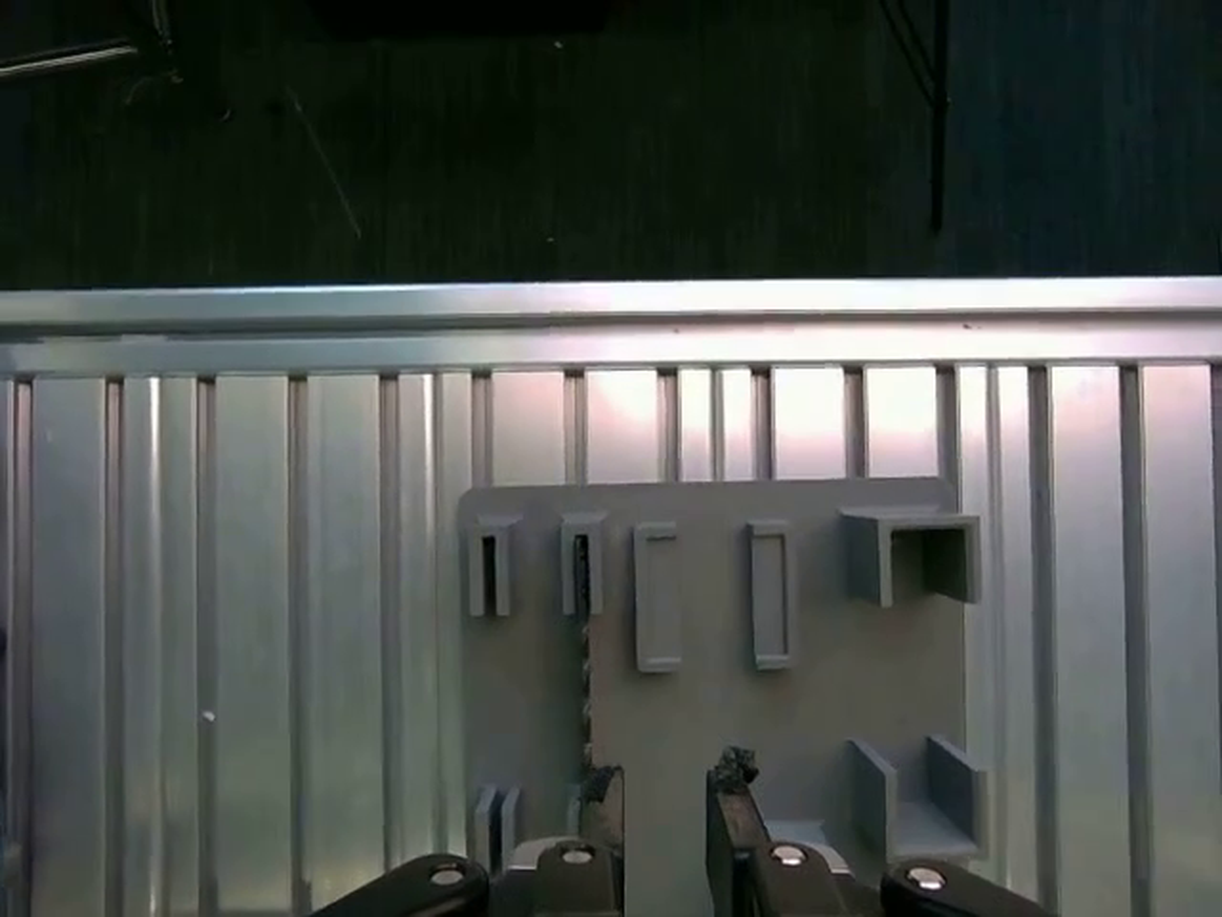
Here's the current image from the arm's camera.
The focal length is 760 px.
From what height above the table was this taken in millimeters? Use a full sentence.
The lens's height over the table is 324 millimetres.
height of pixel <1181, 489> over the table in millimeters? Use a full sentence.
Measured up from the table, pixel <1181, 489> is at 0 millimetres.
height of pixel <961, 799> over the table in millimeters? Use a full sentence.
Pixel <961, 799> is 37 millimetres above the table.
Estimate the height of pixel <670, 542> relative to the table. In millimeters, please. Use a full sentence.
Relative to the table, the height of pixel <670, 542> is 16 millimetres.
